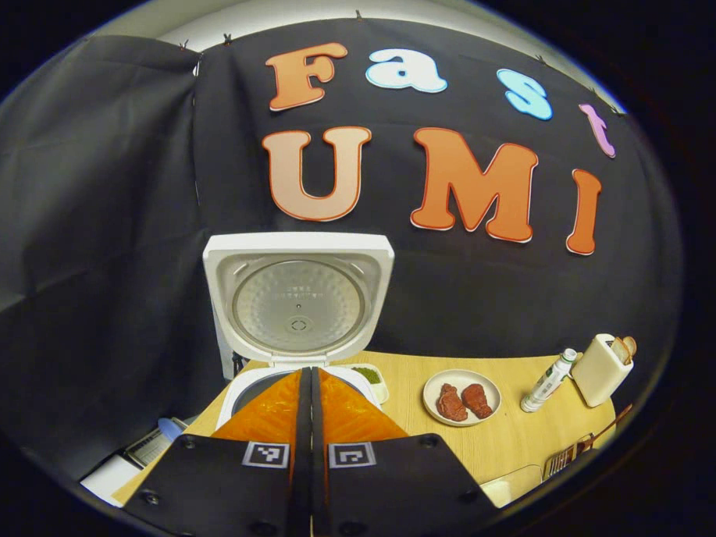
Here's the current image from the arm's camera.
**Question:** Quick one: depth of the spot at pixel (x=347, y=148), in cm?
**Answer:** roughly 62.0 centimetres

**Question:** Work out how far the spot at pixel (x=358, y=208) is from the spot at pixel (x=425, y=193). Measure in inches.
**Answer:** roughly 7.4 inches

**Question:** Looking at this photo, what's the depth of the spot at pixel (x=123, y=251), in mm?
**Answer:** roughly 454 millimetres

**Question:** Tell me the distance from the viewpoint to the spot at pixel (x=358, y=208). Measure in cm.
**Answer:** roughly 67.1 centimetres

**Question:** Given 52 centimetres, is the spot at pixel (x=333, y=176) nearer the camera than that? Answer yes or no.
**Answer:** no

